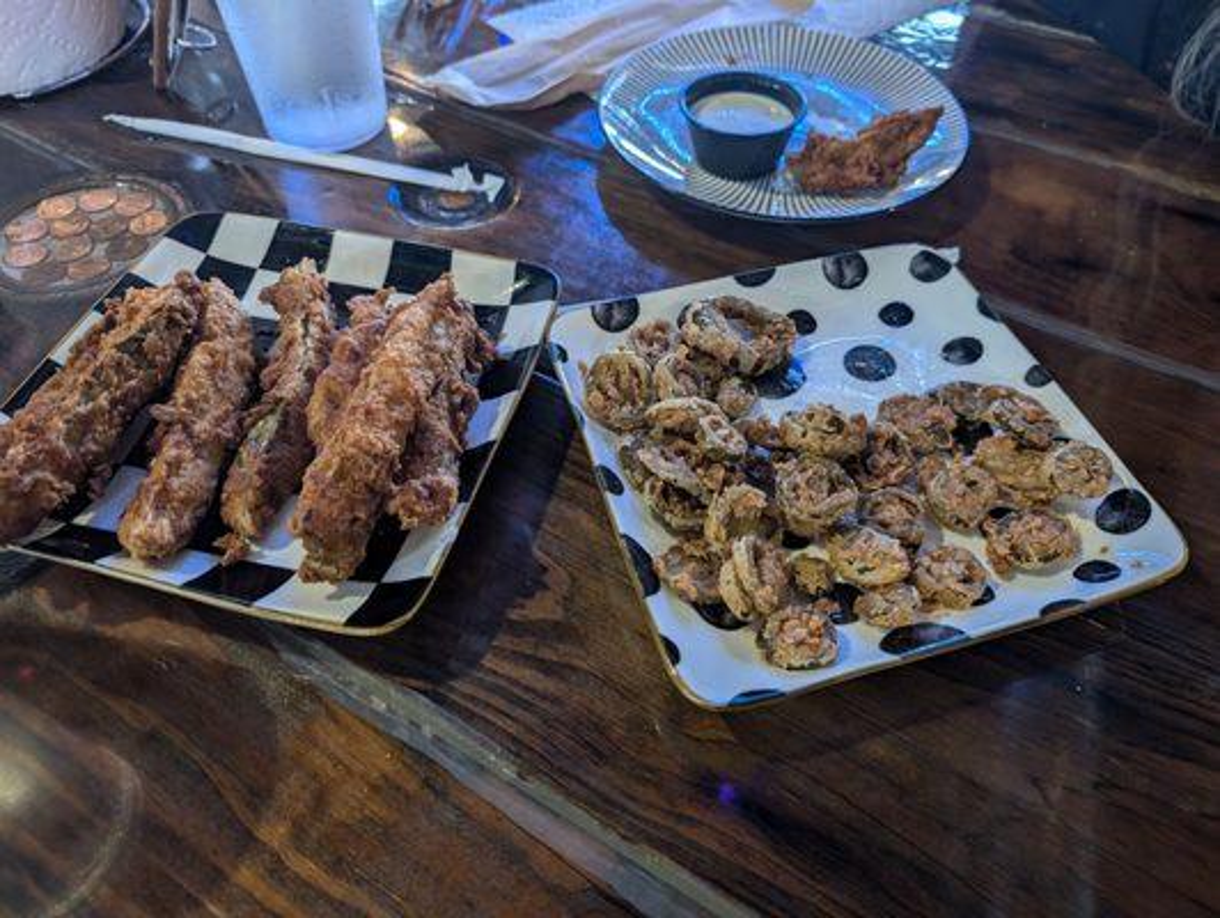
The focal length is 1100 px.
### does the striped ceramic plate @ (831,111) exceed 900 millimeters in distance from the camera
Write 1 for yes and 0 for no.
0

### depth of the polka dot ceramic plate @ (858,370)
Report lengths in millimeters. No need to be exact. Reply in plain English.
It's about 438 millimeters away.

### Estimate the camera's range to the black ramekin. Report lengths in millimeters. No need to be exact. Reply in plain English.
It's 494 millimeters away.

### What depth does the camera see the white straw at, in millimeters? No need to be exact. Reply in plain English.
It's roughly 529 millimeters from the lens.

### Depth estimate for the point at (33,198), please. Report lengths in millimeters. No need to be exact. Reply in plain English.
Maybe 513 millimeters.

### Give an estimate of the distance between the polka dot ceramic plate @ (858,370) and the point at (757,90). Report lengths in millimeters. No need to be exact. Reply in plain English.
Around 170 millimeters.

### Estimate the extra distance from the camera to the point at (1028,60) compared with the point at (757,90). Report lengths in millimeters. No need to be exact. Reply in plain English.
About 96 millimeters further away.

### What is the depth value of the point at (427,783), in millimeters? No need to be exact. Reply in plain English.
Somewhere near 335 millimeters.

